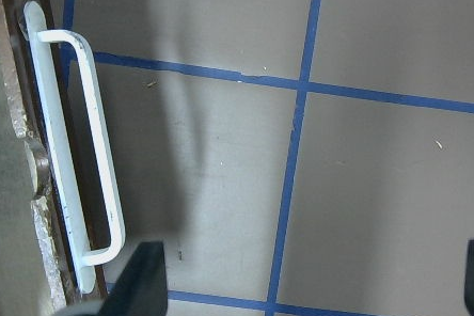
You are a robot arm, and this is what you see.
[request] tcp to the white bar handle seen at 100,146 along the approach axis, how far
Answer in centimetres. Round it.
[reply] 19
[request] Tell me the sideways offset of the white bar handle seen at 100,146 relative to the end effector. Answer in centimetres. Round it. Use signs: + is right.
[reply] -14
